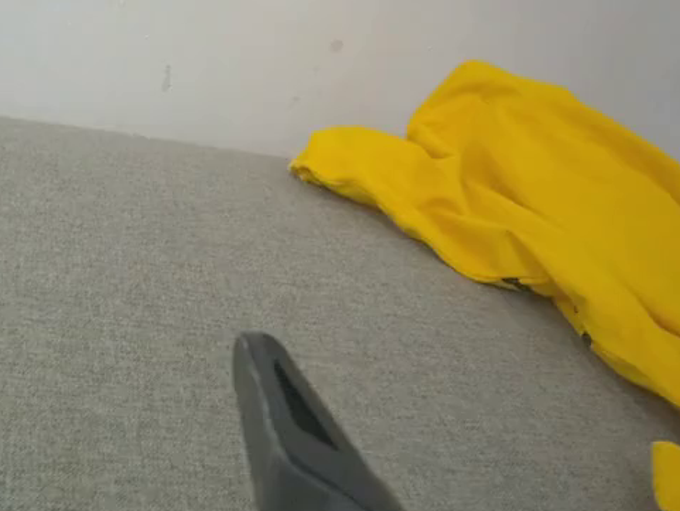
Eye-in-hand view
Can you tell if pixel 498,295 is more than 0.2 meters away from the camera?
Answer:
yep
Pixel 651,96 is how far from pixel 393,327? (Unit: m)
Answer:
0.471 meters
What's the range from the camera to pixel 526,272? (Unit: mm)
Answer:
358 millimeters.
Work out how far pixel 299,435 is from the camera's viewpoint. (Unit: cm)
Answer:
Pixel 299,435 sits about 8.7 centimeters away.
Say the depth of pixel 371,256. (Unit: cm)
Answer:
Maybe 35.5 centimeters.
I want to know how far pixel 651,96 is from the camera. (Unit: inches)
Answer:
26.9 inches, roughly.
